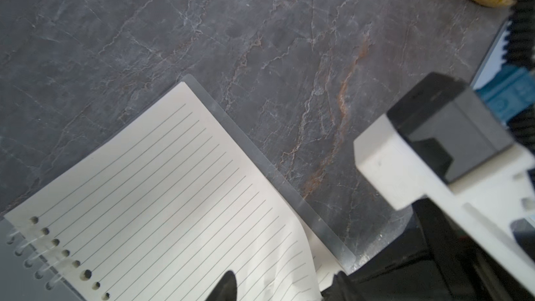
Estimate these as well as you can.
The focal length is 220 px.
The along-axis distance from the fingertips to the cream lined top page located at (165, 212) works out to 69 millimeters.
In the photo, the cream lined top page located at (165, 212) is found to the left of the gripper.
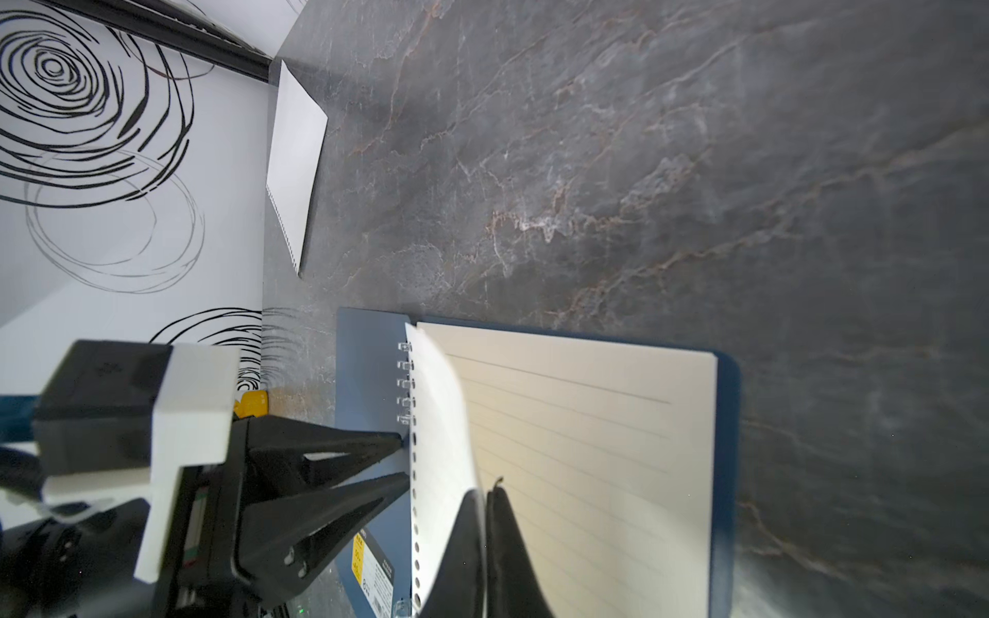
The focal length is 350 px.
The along-axis distance from the fingertips to the thin cream lined page located at (592, 417) works out to 26 millimeters.
In the photo, the yellow label located at (358, 565) is found to the left of the gripper.
